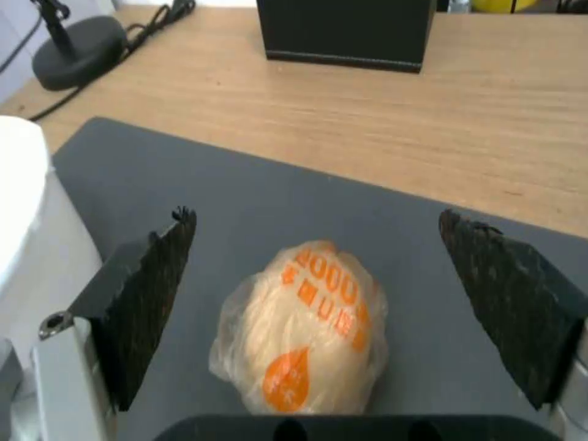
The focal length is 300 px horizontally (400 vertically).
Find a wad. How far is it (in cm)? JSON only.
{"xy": [306, 327], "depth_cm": 14.1}
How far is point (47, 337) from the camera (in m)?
0.066
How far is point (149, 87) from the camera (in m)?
0.396
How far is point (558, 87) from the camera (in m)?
0.268
